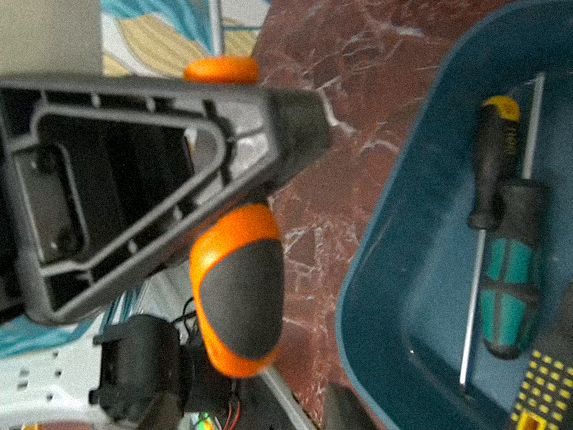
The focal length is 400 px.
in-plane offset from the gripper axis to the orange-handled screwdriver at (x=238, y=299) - left by 0 centimetres, then up by 2 centimetres
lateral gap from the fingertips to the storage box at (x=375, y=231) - right by 9 centimetres
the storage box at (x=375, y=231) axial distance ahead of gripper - 17 centimetres
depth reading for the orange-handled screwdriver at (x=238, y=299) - 10 centimetres
